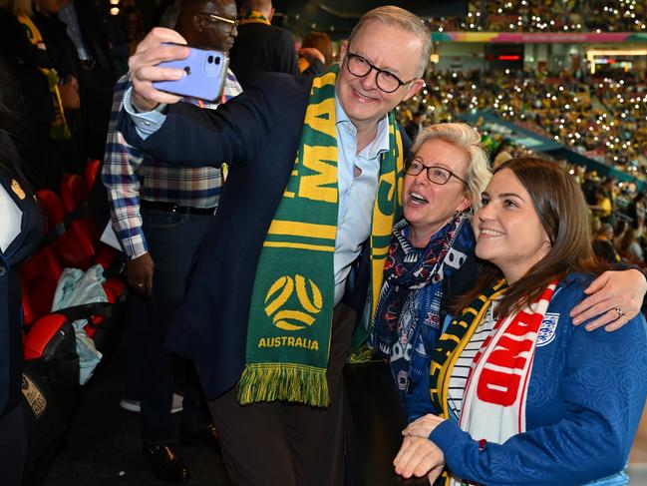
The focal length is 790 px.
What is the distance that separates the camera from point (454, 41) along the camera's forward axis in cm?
3312

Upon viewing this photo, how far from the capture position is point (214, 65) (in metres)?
1.27

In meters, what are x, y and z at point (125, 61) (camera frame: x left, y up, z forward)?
(1.53, 1.40, 6.07)

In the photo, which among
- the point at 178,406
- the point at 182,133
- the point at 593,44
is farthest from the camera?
the point at 593,44

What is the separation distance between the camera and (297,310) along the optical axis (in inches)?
73.7

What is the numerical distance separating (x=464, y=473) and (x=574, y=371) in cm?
30

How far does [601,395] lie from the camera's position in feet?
4.87

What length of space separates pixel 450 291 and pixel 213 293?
2.37 ft

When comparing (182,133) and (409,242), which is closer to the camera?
(182,133)

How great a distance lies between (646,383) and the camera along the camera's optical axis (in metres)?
1.55

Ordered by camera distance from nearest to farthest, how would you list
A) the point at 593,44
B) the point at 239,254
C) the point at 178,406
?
the point at 239,254 < the point at 178,406 < the point at 593,44

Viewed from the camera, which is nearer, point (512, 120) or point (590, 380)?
point (590, 380)

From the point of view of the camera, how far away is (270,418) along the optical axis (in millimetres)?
1932

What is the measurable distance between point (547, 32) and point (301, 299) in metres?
33.6

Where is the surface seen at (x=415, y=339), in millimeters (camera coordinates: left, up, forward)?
(-258, -272, 2213)

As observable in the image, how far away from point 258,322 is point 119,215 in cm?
101

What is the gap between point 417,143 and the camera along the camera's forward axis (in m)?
2.37

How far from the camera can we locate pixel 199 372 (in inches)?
73.0

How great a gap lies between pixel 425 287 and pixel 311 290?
0.49 metres

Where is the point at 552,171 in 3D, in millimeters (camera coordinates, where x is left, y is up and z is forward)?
(-519, 163, 1779)

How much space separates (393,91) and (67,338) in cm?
157

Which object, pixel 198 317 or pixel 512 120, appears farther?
pixel 512 120

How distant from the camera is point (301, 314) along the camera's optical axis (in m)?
1.88
